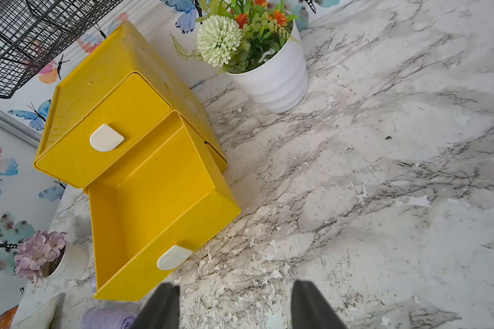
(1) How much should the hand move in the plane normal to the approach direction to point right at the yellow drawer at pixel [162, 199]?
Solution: Left by 0.099 meters, down by 0.159 meters.
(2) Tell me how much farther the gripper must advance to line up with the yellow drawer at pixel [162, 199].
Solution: 0.262 meters.
